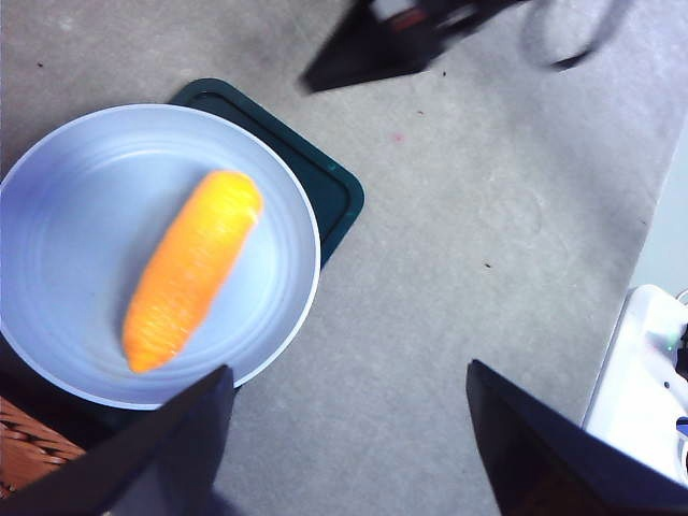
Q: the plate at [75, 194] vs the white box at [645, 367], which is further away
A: white box
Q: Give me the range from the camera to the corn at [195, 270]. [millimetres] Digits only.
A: 306
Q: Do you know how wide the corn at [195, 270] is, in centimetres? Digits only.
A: 4.7
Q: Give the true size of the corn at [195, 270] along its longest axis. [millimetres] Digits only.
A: 146
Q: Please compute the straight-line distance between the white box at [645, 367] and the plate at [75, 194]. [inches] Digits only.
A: 18.6
